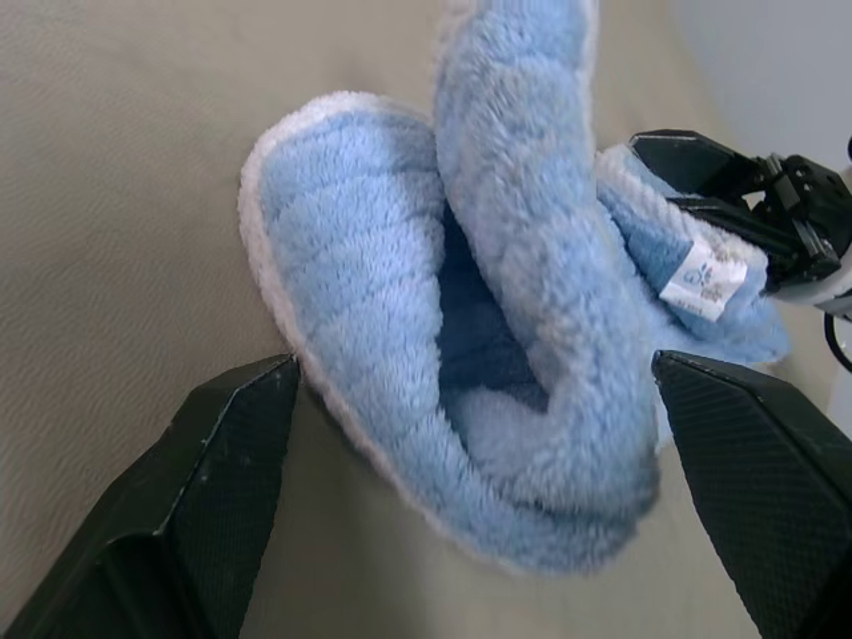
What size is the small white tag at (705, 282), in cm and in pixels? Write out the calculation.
Real size ≈ 2.5 cm
Opposite edges: (687, 311), (724, 253)
Apparent size = √((724 − 687)² + (311 − 253)²) = 69 px
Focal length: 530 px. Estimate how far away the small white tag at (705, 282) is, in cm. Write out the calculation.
Depth = focal length × real size / apparent size = 530 × 2.5 / 69 = 19.2 cm
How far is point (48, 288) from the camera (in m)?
0.084
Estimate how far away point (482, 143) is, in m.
0.091
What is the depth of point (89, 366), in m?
0.084
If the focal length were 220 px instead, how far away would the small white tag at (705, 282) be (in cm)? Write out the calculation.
Depth = focal length × real size / apparent size = 220 × 2.5 / 69 = 8.0 cm
